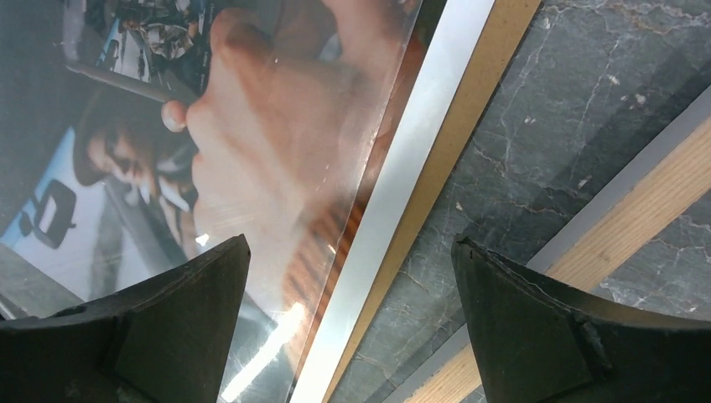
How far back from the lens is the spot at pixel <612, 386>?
Approx. 6.1 cm
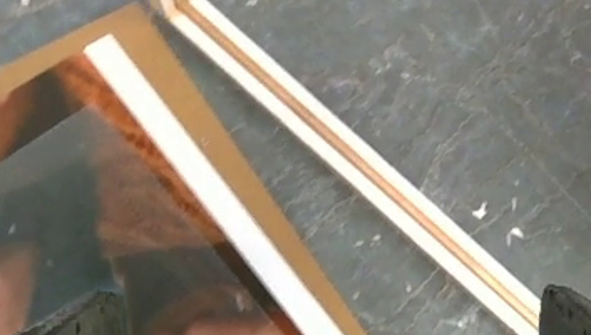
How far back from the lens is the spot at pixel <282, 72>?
Approx. 41.7 cm
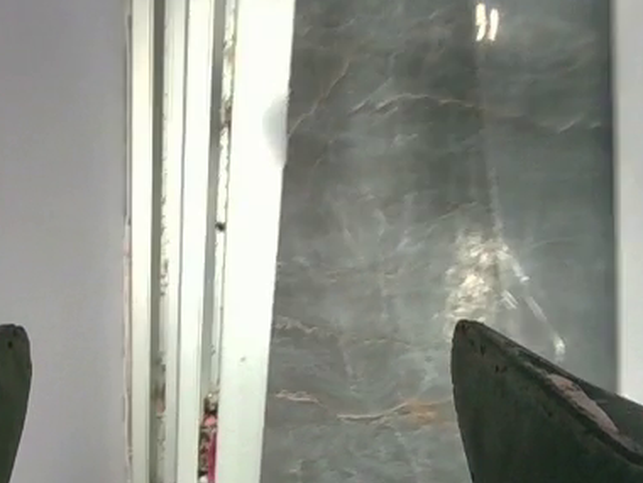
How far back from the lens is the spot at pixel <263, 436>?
Approx. 26.3 cm
